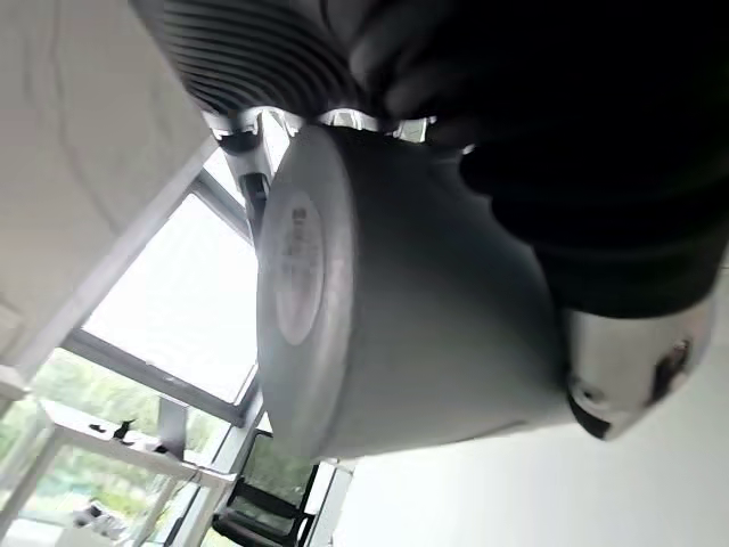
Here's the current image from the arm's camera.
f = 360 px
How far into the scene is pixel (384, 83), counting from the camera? 7 cm
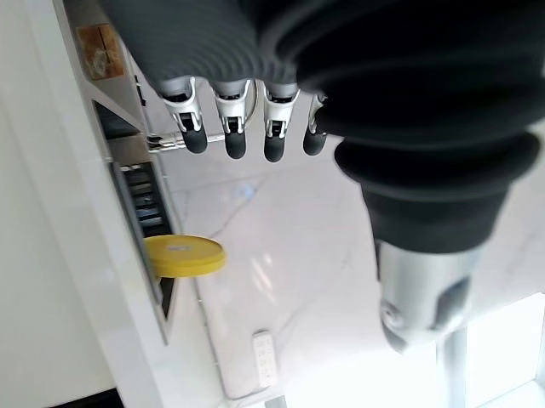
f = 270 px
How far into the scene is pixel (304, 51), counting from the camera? 6 cm
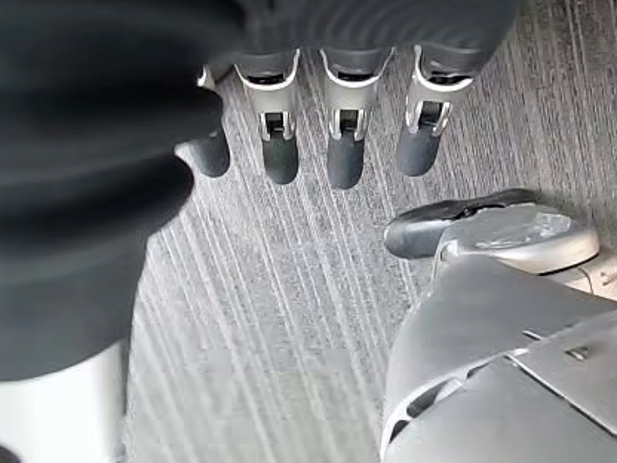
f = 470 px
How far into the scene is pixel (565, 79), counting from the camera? 55 cm
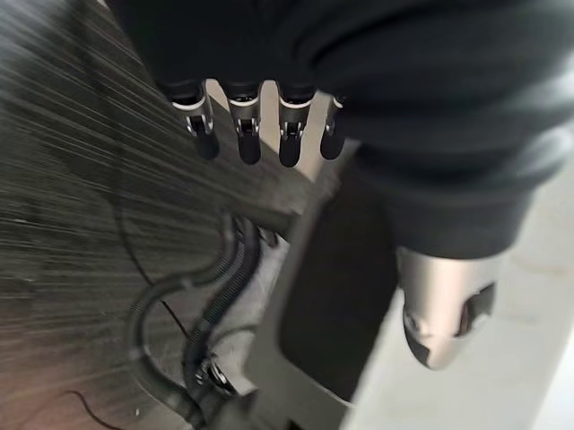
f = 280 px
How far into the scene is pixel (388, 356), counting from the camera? 16 cm
